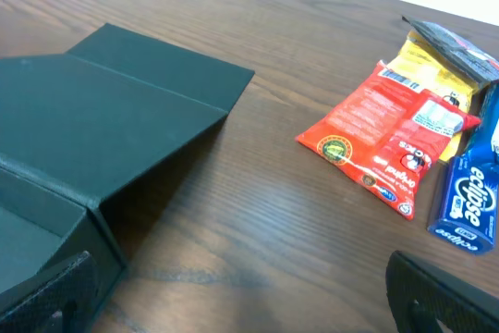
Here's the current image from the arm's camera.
[request] Would turning the camera left reduce the error in centring the yellow packet at (419, 63)?
[reply] no
[request] In OpenGL-style texture coordinates with v = 0 at the bottom of the image, which has the smaller v, the yellow packet at (419, 63) or the blue packet at (464, 225)?
[reply] the blue packet
